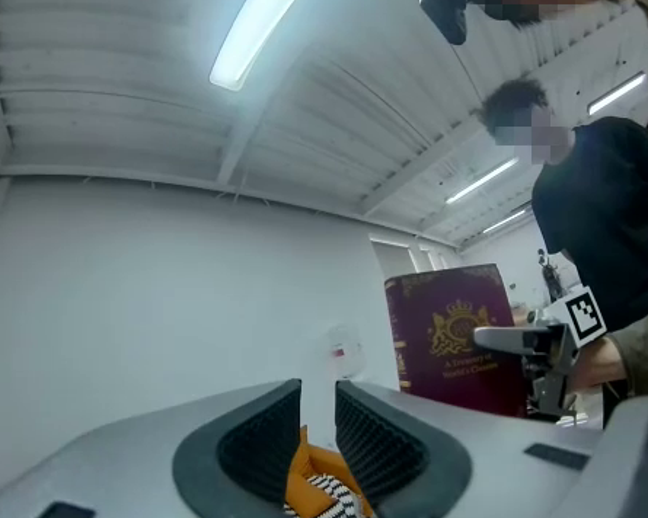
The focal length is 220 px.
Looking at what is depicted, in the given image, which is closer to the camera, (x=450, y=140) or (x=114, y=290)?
(x=114, y=290)

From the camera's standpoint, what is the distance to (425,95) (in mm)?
1590

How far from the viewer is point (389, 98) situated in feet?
5.17

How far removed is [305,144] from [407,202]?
2.09m

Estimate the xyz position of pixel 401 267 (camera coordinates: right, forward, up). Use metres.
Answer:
(1.368, 3.781, -0.132)

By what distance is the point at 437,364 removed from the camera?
0.668ft

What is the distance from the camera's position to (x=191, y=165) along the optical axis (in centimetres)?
159.3

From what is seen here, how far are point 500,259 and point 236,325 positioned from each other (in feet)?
22.05

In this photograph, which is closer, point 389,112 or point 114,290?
point 114,290

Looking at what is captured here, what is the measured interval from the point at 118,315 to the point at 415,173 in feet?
9.84

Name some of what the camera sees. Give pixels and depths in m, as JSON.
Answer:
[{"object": "book", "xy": [453, 344], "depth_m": 0.210}]

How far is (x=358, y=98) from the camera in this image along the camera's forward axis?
1.53 m

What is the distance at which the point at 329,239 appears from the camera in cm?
259.8

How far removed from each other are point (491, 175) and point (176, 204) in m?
3.43

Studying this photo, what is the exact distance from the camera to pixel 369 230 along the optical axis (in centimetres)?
330.0

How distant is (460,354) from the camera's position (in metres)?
0.20

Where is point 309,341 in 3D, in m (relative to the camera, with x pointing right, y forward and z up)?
(-0.123, 1.791, -0.704)

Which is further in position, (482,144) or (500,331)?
(482,144)
